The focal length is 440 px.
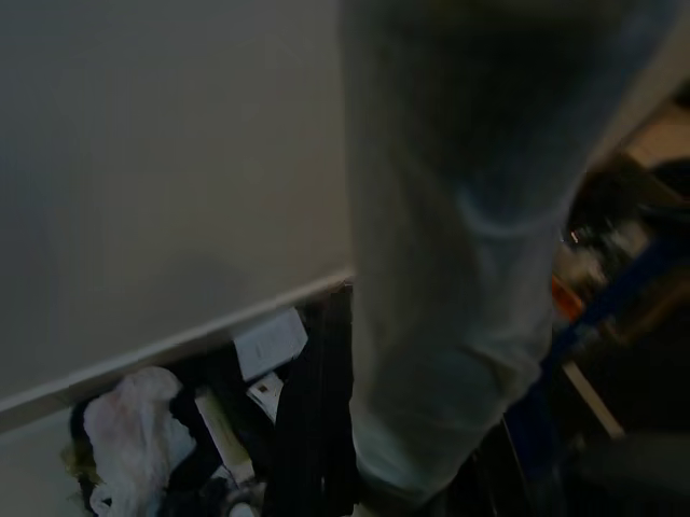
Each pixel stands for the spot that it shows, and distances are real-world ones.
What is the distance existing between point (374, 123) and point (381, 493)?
0.05 meters

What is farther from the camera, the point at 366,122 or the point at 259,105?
the point at 259,105

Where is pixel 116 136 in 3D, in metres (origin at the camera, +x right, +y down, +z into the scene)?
(-0.185, -0.095, 0.347)

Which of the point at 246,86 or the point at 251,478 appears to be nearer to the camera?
the point at 246,86

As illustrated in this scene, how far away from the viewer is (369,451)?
2.48 inches

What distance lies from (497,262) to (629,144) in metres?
1.15

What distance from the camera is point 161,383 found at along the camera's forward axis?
0.69 meters

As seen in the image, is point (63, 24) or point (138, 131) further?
point (138, 131)

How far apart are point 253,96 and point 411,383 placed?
0.37m

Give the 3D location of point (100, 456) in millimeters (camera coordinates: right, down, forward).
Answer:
(-354, 284, 619)

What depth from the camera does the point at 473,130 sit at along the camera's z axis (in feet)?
0.14

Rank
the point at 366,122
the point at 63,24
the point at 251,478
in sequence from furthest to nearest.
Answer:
the point at 251,478
the point at 63,24
the point at 366,122

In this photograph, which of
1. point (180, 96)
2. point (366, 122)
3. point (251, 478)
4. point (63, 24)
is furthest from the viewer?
point (251, 478)

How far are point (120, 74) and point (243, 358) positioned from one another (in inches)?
21.00

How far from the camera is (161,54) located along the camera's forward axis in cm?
31.2

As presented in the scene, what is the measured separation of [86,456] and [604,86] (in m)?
0.78

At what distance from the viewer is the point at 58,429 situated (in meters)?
0.67

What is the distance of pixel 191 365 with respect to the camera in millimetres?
735

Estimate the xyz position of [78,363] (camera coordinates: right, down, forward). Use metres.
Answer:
(-0.380, 0.150, 0.610)

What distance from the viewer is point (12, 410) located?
24.04 inches

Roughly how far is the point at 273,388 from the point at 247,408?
6.7cm

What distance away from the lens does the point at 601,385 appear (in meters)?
0.91

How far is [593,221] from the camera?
3.232 feet
